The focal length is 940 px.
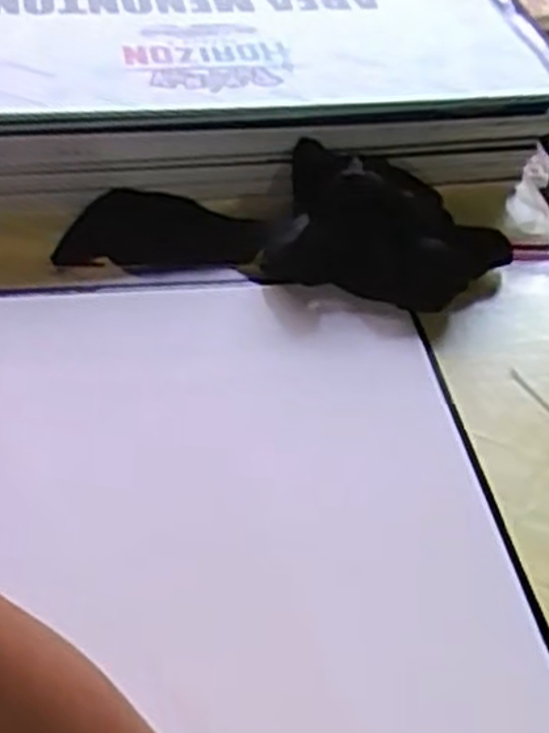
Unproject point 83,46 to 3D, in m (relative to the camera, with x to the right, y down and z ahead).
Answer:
(-0.160, -0.269, 0.767)

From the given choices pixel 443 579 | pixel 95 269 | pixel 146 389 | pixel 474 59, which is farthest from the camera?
pixel 474 59

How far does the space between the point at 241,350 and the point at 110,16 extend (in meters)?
0.34

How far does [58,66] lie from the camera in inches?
29.29

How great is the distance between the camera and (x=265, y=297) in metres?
0.72

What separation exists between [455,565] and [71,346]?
30.5 centimetres

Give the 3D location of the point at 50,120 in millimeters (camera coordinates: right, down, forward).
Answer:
(-172, -189, 703)

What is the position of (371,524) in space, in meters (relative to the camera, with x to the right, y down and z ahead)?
(0.060, 0.099, 0.600)

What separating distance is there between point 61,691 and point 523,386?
1.526ft

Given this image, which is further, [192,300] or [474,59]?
[474,59]

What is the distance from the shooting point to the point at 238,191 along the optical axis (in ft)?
2.53

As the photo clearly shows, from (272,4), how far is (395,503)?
501 mm

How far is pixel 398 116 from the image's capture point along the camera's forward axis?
30.83 inches

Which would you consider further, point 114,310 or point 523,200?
point 523,200

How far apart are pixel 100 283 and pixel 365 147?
0.25 metres

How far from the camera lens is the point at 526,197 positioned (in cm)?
87.5

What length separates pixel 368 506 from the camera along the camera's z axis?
1.988ft

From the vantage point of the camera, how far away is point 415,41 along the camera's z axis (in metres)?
0.82

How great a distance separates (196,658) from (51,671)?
29.7 centimetres

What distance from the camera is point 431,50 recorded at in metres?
0.82

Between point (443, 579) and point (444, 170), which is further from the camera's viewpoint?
point (444, 170)

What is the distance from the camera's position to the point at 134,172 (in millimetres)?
752

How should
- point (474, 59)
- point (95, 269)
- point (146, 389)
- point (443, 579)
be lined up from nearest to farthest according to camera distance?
point (443, 579) → point (146, 389) → point (95, 269) → point (474, 59)
